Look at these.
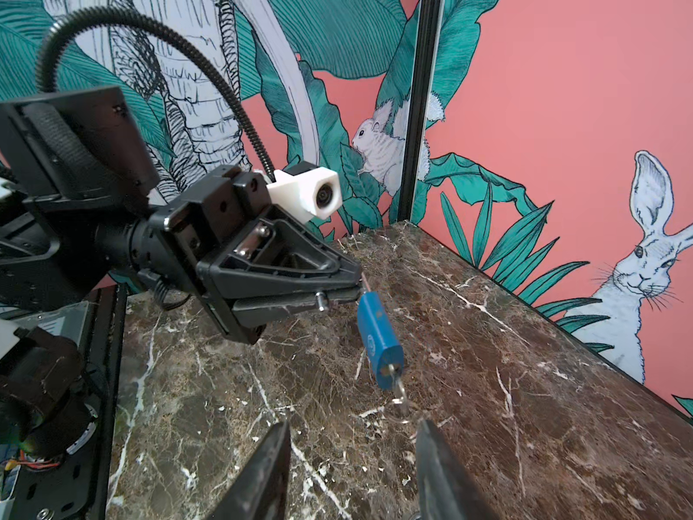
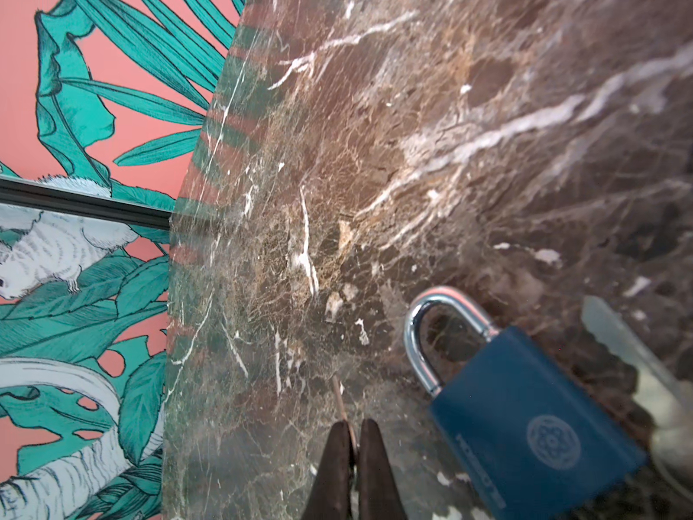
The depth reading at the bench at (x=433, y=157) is 4.6 inches.
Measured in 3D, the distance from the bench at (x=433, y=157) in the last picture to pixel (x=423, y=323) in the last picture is 2.4 inches.
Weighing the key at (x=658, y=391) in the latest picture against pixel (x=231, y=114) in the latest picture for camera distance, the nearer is the key at (x=658, y=391) in the latest picture.
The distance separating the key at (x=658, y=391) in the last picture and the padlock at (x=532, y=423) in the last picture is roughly 1.0 inches.
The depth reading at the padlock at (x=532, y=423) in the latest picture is 2.7 inches.
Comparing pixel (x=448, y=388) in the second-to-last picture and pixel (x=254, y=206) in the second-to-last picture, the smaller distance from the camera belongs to pixel (x=254, y=206) in the second-to-last picture.
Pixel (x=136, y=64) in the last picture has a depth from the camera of 16.4 inches.
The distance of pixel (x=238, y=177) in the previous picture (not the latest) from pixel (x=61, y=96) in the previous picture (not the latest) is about 3.6 inches.
